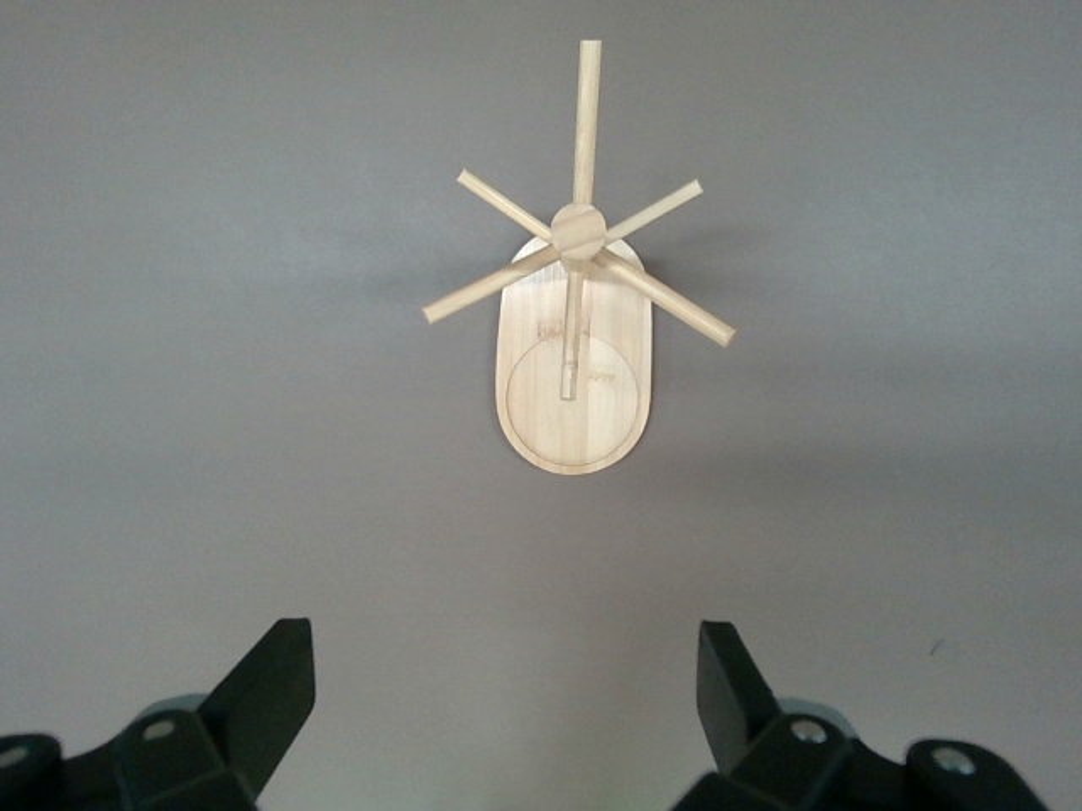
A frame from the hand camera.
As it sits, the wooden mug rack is 29.0cm tall.
